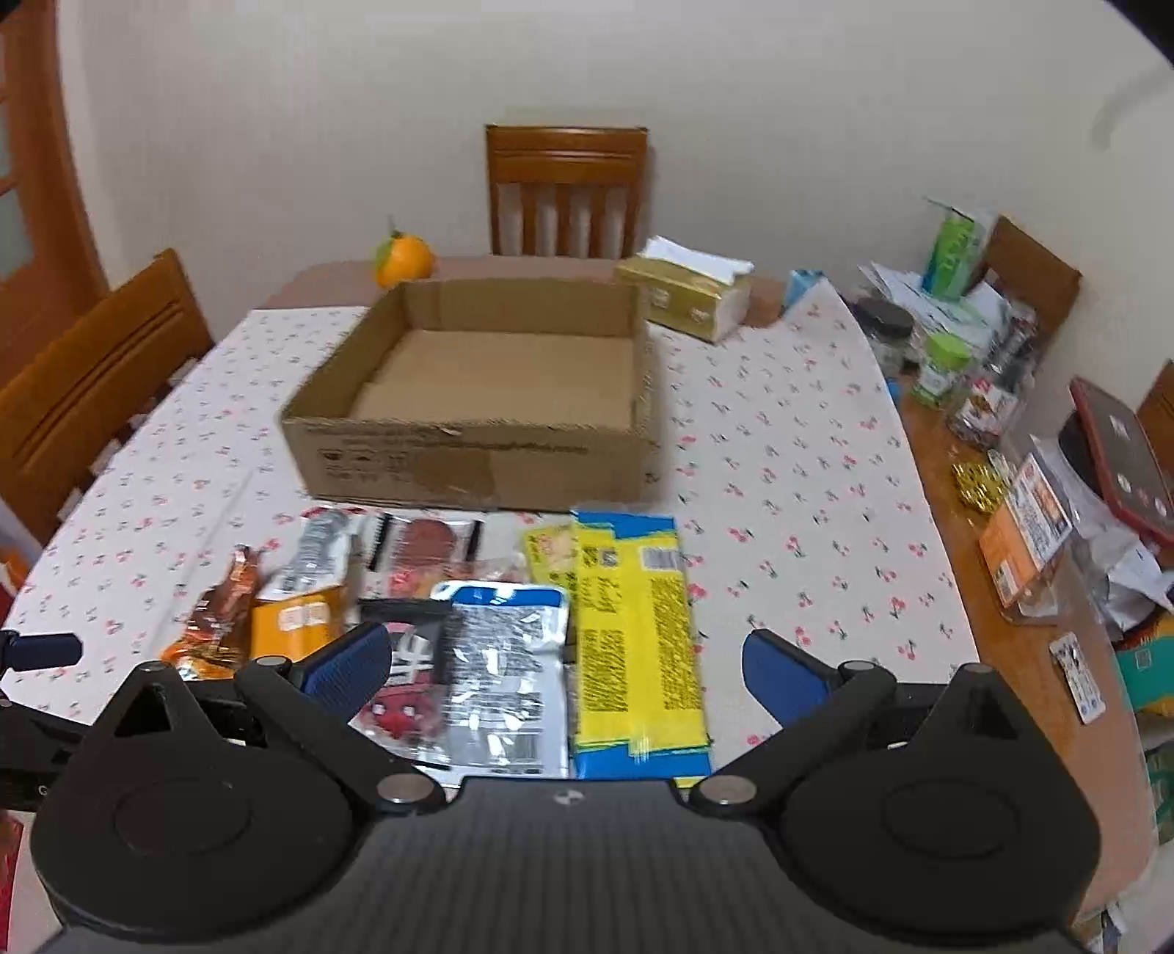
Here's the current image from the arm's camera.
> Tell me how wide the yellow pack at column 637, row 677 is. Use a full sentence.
In reality, the yellow pack at column 637, row 677 is 6.1 cm wide.
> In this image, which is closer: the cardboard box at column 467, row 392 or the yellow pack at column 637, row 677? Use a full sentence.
Between the cardboard box at column 467, row 392 and the yellow pack at column 637, row 677, the one that comes first in depth is the yellow pack.
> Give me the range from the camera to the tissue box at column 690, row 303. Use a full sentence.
The tissue box at column 690, row 303 is at a depth of 54.1 cm.
